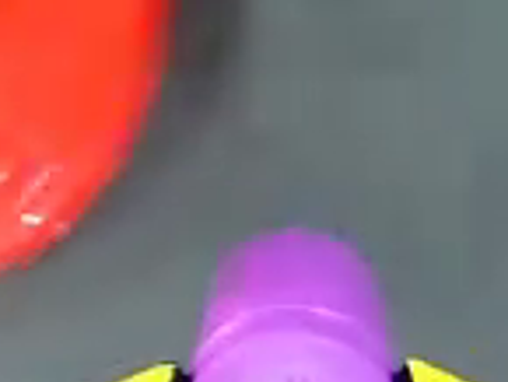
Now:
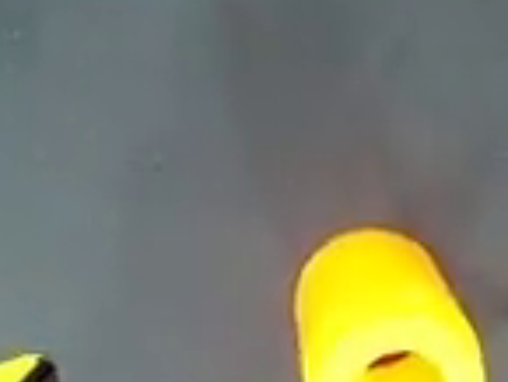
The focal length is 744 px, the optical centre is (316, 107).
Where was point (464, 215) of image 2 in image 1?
out of view
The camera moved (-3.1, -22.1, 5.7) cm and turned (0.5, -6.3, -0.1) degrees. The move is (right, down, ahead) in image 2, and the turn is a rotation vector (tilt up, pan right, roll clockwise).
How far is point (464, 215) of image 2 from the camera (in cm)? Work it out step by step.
In image 1: out of view, so can't triangulate
Depth by eye ~ 15.2 cm
